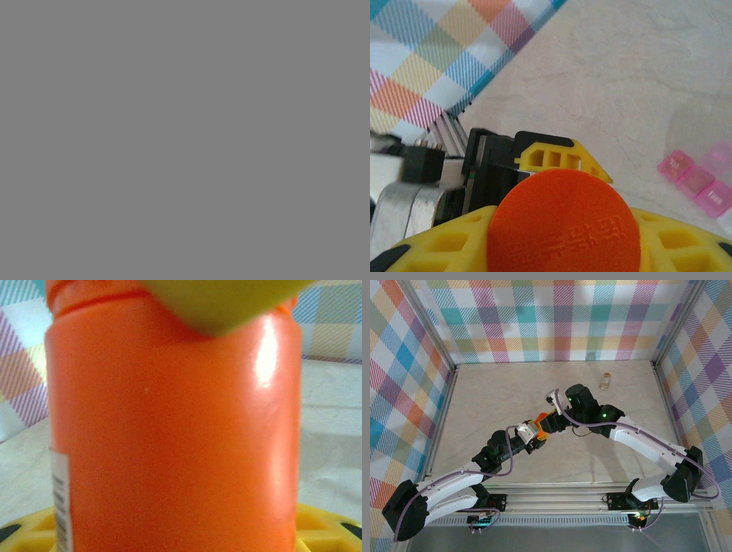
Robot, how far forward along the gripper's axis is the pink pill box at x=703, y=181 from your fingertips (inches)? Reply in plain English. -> Measured along the approach axis, the fingertips are short of the pink pill box at x=703, y=181 by 6.0 in.
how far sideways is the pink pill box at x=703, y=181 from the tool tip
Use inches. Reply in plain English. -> In the left-right direction, the pink pill box at x=703, y=181 is displaced from the claw by 7.5 in right.
